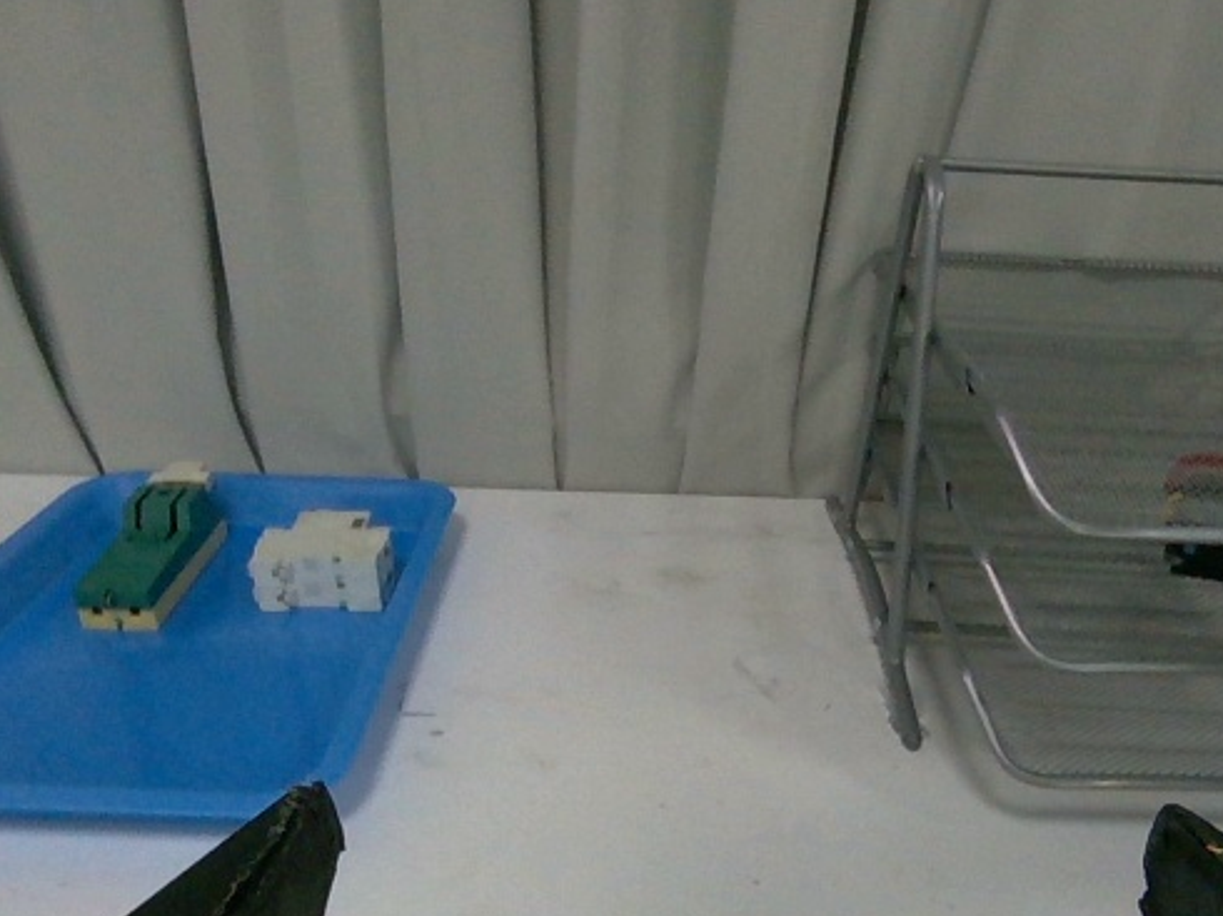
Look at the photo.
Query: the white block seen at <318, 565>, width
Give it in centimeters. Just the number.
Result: 8.4
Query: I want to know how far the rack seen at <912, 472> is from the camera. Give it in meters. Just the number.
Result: 0.523
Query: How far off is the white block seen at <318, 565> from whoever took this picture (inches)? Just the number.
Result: 23.4
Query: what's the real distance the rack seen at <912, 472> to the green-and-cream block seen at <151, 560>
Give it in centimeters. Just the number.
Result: 45.0
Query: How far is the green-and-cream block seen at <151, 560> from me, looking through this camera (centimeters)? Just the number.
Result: 60.4
